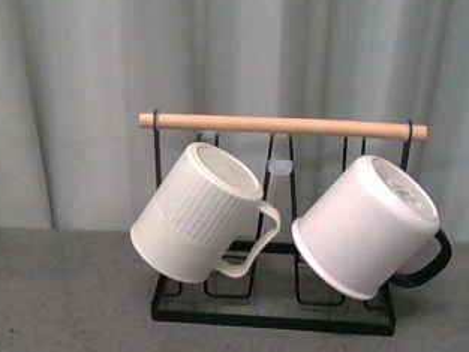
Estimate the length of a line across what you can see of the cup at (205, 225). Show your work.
Physical size ≈ 11.4 cm
Edge pixels: (170, 278), (246, 168)
Size in pixels = √((246 − 170)² + (278 − 168)²) = 134 px
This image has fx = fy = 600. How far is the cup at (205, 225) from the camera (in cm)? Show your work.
Distance = focal length × physical size ÷ size in pixels = 600 × 11.4 ÷ 134 = 51.0 cm
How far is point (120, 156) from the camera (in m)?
0.653
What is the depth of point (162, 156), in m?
0.564
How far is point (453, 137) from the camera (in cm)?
64.8
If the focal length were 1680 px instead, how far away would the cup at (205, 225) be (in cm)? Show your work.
Distance = focal length × physical size ÷ size in pixels = 1680 × 11.4 ÷ 134 = 142.9 cm
